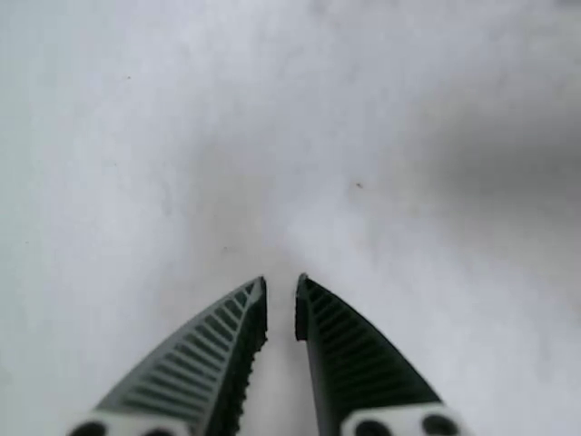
Q: How far is pixel (524, 83) from me, looking through this camera? [centimeters]
A: Approximately 11.5 cm
Q: How far is pixel (302, 265) from me, looking through this camera? [centimeters]
A: Approximately 14.1 cm
Q: How far is pixel (448, 29) from me, looking through this camera? [centimeters]
A: Approximately 12.5 cm
Q: How far is pixel (193, 234) from me, looking through this camera? [centimeters]
A: Approximately 16.3 cm
Q: How far is pixel (112, 117) from me, looking through this camera? [centimeters]
A: Approximately 18.9 cm
Q: How far is pixel (55, 54) from me, looking through this camera? [centimeters]
A: Approximately 21.0 cm
